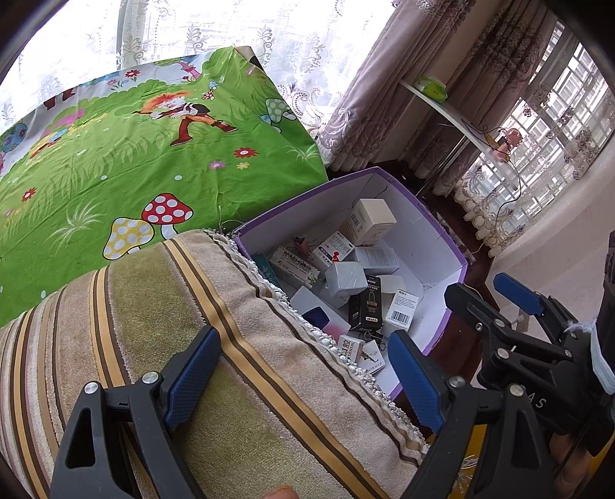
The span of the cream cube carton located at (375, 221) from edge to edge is eighty-seven millimetres.
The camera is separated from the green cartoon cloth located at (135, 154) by two hundred sixty-one millimetres.
